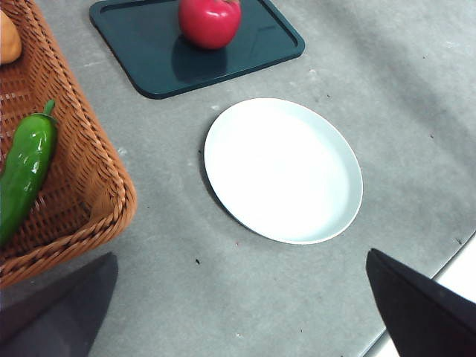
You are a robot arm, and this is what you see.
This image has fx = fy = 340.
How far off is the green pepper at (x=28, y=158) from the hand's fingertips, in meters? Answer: 0.240 meters.
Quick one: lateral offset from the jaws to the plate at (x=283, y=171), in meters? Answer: Right 0.045 meters.
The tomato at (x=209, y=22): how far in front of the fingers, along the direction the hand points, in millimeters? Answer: 341 millimeters.
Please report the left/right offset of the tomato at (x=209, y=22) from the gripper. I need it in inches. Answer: Left 1.7 inches.
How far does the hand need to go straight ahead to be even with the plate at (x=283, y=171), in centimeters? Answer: 26.2 centimeters.
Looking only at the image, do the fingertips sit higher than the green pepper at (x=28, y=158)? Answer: No.
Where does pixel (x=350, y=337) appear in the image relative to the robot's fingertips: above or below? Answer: Below.
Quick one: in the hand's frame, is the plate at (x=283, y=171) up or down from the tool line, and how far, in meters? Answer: Down 0.057 meters.
